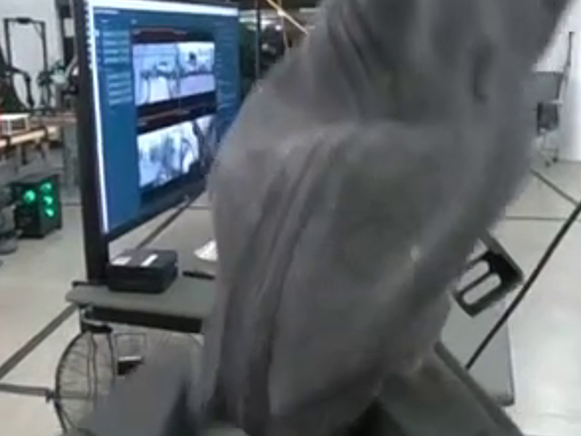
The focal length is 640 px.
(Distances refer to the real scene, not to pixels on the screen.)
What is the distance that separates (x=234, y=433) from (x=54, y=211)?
5539 millimetres

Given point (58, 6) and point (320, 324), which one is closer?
point (320, 324)

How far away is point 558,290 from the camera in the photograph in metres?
3.977

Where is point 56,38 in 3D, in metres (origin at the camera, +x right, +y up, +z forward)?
(-2.132, 1.637, 5.672)

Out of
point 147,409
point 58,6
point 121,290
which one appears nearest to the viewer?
point 147,409

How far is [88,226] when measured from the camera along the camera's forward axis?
1102 mm

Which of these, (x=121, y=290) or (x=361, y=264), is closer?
(x=361, y=264)

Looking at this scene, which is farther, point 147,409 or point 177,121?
point 177,121

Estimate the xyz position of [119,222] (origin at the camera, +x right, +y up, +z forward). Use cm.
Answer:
(-31.3, -0.9, 114.4)

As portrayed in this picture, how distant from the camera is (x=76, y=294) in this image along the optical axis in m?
1.188

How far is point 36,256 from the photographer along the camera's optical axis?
179.97 inches

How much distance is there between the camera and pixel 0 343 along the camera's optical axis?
3152 mm

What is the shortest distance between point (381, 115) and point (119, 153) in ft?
3.590

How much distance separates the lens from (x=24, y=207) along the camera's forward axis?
5.095 metres

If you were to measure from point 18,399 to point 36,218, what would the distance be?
2.753 m

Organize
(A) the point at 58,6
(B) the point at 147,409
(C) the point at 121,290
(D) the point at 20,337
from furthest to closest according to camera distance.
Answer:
(A) the point at 58,6, (D) the point at 20,337, (C) the point at 121,290, (B) the point at 147,409

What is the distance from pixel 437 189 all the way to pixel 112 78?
1.076 meters

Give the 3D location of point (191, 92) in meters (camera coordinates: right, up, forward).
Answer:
(-0.221, 0.275, 1.408)

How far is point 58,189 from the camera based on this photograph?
538.2 centimetres

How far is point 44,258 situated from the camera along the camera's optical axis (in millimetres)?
4524

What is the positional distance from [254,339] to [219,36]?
1533 millimetres

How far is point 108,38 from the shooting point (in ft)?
3.474

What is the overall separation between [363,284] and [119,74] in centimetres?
110.3
